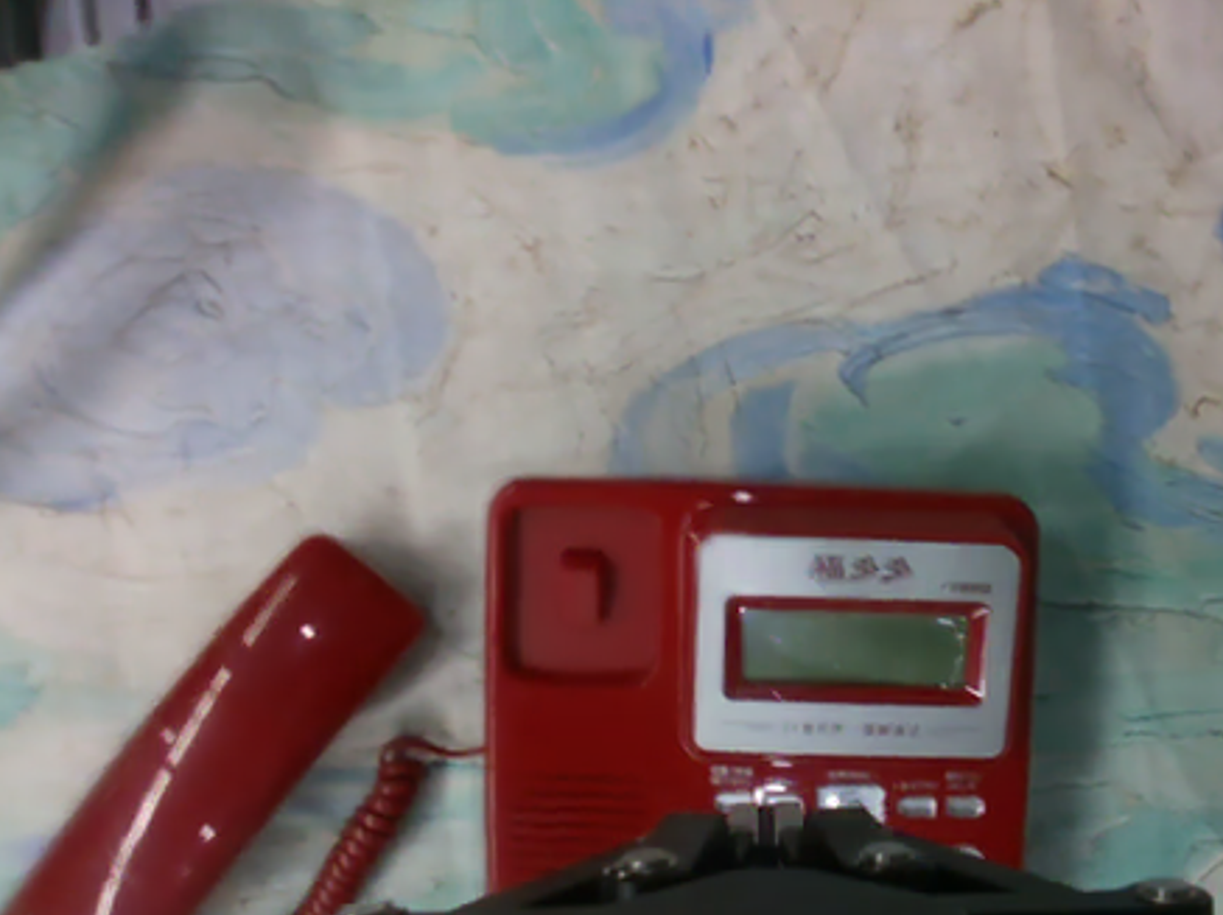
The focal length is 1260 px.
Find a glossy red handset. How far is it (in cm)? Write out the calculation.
Position in the image: (281, 681)
Endpoints: (125, 749), (242, 844)
Span in pixels = sqrt((242 - 125)**2 + (844 - 749)**2) = 151 px
True span ~ 4.4 cm
Depth = focal length * true span / span in pixels = 1260 * 4.4 / 151 = 36.7 cm
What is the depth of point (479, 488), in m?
0.407
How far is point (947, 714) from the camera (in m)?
0.362
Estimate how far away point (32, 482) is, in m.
0.398
